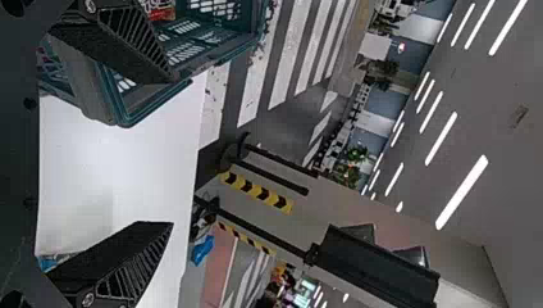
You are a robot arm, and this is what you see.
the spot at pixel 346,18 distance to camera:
5.37 metres
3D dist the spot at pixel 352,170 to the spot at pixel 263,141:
7.83 metres
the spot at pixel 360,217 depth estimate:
2.85 metres
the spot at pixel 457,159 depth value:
4.46 metres
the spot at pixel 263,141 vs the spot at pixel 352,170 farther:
The spot at pixel 352,170
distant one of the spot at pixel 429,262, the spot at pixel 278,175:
The spot at pixel 278,175
